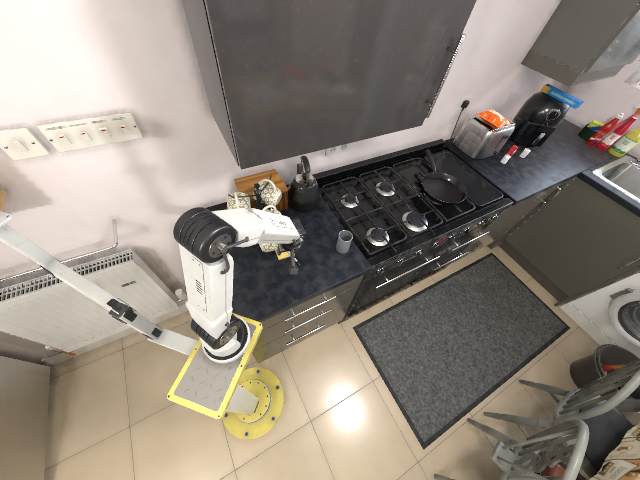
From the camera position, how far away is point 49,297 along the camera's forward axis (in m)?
1.04

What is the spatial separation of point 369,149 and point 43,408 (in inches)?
90.13

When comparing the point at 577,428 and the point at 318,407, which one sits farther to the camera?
the point at 318,407

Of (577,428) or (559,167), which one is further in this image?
(559,167)

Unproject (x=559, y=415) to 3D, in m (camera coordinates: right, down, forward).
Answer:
(1.176, 0.862, 1.234)

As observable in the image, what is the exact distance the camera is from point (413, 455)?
1440 millimetres

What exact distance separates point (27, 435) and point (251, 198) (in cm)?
161.5

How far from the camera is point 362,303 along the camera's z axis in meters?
1.57

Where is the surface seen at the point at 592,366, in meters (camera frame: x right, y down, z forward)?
(1.767, 0.820, 1.630)

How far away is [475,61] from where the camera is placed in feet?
4.31

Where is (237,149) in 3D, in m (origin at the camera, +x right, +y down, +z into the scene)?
(-0.225, -0.247, 0.685)

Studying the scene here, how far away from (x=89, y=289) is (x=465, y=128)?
1953mm

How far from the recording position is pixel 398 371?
5.526ft

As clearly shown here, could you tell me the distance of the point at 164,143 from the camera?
898 mm

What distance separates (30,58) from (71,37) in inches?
4.30

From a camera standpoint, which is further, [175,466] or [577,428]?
[175,466]

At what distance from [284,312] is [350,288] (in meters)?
0.36

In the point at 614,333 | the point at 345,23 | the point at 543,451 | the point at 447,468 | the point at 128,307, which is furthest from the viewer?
the point at 614,333

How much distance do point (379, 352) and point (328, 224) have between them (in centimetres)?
107.9

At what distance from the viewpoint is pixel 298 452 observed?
1403 millimetres

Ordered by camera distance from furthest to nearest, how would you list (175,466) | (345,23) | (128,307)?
(175,466) → (128,307) → (345,23)

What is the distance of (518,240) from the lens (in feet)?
7.10

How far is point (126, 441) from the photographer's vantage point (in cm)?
136.7
